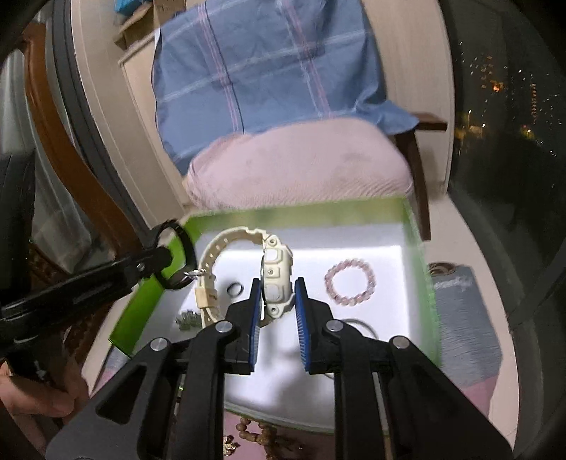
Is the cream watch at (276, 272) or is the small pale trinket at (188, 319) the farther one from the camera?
small pale trinket
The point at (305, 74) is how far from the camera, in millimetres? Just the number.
660
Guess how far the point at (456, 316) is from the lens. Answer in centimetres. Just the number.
14.2
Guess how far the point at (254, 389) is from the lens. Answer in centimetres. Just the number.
15.5
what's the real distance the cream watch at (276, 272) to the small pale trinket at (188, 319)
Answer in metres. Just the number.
0.178
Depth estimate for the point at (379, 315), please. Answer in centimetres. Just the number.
17.8
